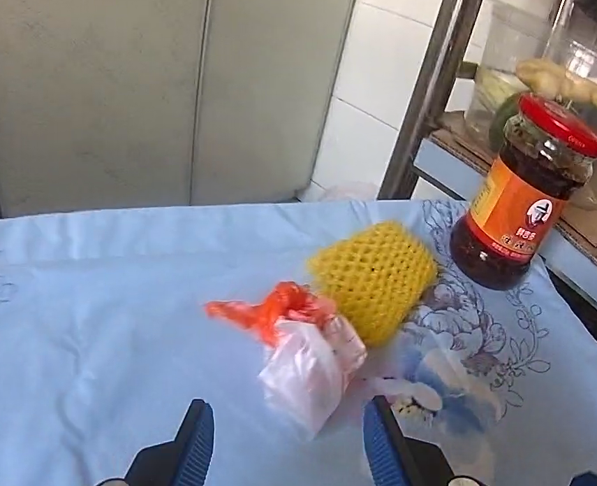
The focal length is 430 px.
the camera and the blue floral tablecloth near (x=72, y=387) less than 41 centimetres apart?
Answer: yep
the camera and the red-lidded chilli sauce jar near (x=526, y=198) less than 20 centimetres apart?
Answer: nope
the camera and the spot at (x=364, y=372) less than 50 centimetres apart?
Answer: yep
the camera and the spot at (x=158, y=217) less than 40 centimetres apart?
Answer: yep
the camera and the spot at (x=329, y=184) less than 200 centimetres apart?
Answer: yep
